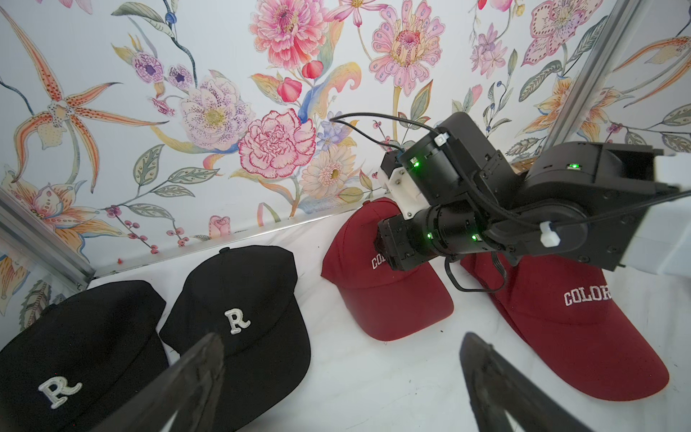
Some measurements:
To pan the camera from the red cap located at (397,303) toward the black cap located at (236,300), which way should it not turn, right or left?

right

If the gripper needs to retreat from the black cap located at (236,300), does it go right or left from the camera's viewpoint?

right

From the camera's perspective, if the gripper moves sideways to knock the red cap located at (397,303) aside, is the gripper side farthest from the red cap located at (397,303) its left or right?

left

